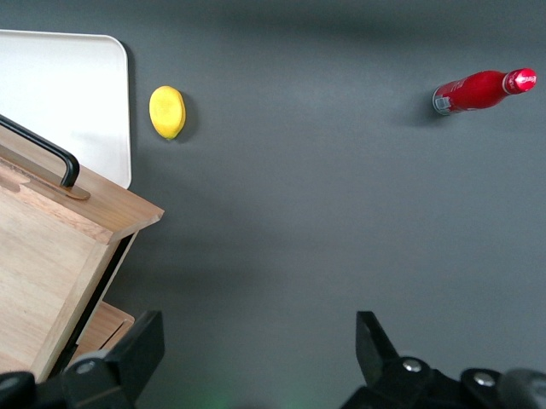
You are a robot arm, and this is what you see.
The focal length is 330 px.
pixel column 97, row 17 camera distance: 0.54m
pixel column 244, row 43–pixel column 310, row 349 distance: 0.59m
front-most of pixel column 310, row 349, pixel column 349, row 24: pixel column 349, row 24
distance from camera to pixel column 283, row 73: 0.56m
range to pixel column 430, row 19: 0.55m
